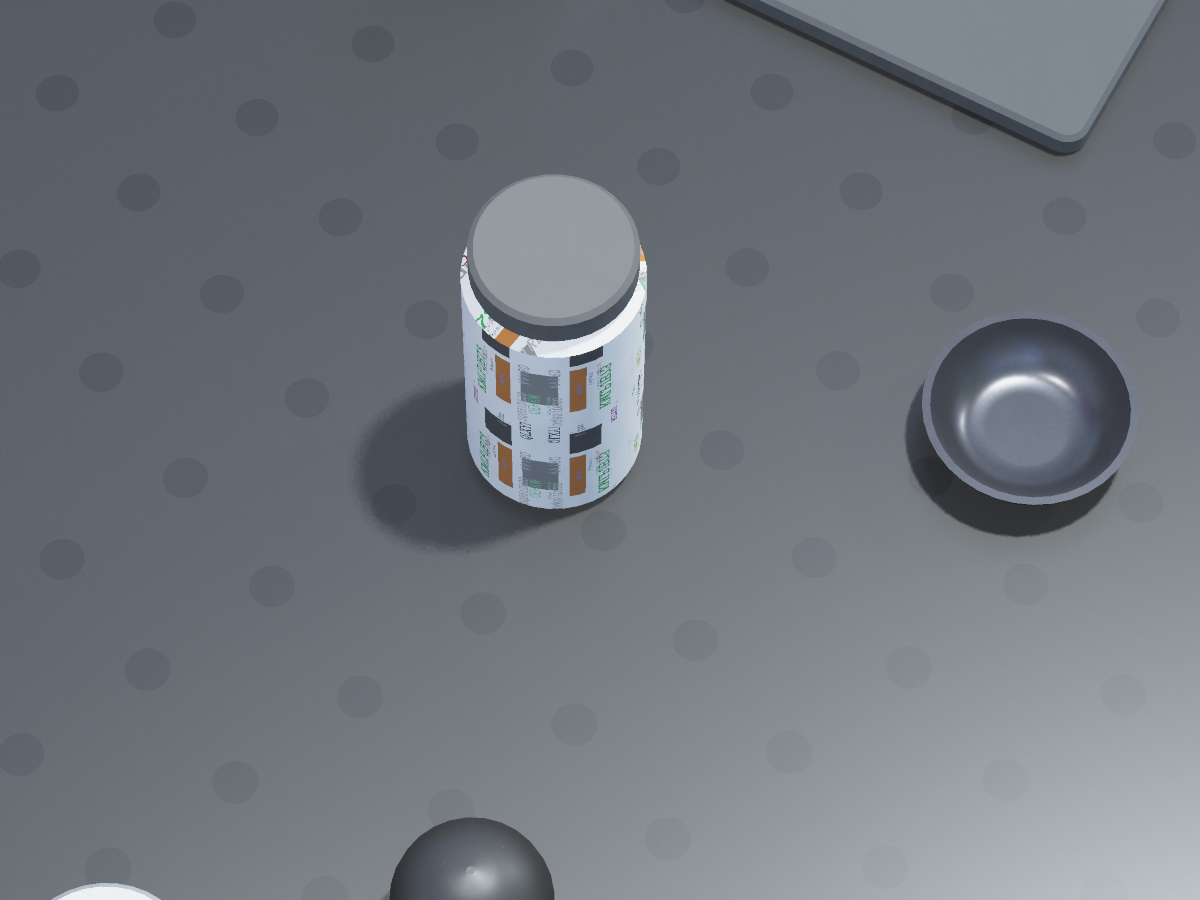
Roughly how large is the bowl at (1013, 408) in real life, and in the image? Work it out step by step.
True span: about 7.9 cm
Opposite edges: (922, 408), (1138, 408)
Apparent span = 1138 - 922 = 216 px
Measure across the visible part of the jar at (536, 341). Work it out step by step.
True span: about 6.3 cm
Opposite edges: (463, 341), (644, 341)
Apparent span = 644 - 463 = 181 px
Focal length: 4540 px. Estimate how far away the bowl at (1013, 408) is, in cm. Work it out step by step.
Depth = focal length * true span / apparent span = 4540 * 7.9 / 216 = 166.0 cm
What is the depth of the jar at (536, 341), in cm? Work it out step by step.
Depth = focal length * true span / apparent span = 4540 * 6.3 / 181 = 158.0 cm
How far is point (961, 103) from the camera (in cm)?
172.9
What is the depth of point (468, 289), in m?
1.553
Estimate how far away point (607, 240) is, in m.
1.541
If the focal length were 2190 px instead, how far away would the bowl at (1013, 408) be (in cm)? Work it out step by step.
Depth = focal length * true span / apparent span = 2190 * 7.9 / 216 = 80.1 cm
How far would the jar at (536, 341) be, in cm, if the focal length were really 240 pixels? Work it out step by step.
Depth = focal length * true span / apparent span = 240 * 6.3 / 181 = 8.4 cm
